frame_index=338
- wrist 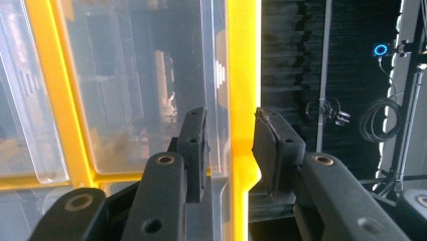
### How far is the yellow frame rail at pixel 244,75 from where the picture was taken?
0.12 meters.

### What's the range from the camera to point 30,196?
It's 0.13 meters away.

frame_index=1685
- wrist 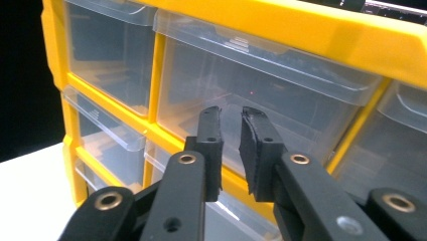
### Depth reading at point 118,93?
0.19 meters, roughly.

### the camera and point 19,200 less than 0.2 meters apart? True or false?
false

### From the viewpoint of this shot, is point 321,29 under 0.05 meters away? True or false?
false

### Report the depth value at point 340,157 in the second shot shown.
It's 0.10 meters away.

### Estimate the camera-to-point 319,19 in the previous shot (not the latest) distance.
Depth: 1.87 meters.

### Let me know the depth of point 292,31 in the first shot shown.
It's about 1.86 meters away.

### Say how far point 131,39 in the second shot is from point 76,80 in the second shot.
About 0.09 meters, straight-line.

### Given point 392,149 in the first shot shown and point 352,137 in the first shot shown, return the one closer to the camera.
Point 392,149 in the first shot shown, I think.

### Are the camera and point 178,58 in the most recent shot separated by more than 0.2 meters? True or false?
false

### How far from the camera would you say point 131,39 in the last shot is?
Depth: 0.16 meters.

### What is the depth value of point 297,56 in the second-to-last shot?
1.90 meters.

